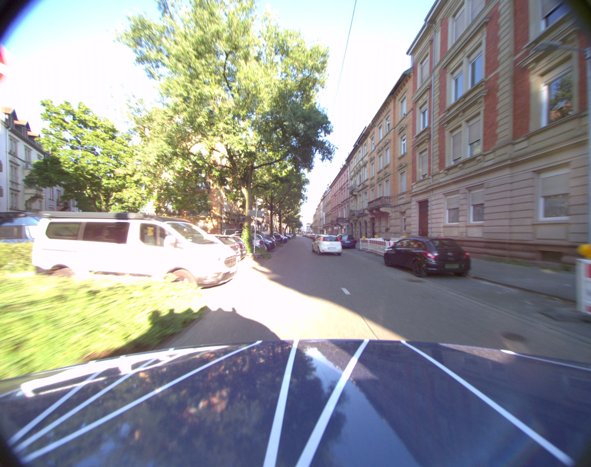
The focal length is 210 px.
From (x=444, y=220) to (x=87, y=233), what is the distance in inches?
668

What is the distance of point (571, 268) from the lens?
7185 mm

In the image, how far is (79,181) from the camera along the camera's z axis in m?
20.4

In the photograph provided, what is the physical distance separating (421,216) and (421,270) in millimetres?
11340

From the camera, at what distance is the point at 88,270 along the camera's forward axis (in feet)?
16.5

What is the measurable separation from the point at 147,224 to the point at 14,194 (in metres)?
42.4

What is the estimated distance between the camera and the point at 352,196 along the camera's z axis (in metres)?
34.6

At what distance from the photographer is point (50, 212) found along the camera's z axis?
3789 centimetres

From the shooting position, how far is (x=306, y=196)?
28510 mm

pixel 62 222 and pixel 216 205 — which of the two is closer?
pixel 62 222

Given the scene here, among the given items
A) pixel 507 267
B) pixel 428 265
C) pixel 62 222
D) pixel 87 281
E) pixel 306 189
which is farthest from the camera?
pixel 306 189

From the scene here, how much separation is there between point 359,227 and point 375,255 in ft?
59.2

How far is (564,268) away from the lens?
7.26 m

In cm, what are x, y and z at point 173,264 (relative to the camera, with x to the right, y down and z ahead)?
(-298, 70, 501)

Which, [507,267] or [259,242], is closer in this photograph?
[507,267]

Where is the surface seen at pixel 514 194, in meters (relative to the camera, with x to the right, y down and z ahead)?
(9.54, -1.80, 9.09)

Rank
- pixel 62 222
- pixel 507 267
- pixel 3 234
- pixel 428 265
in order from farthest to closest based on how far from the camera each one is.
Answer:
pixel 3 234
pixel 507 267
pixel 428 265
pixel 62 222

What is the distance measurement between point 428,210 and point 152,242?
54.1 ft

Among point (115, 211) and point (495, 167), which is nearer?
point (495, 167)

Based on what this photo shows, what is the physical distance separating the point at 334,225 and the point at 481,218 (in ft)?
148

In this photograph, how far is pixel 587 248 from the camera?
668 cm

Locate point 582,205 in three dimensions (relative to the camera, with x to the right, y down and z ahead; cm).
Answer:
(949, -102, 689)

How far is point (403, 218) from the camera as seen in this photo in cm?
1954
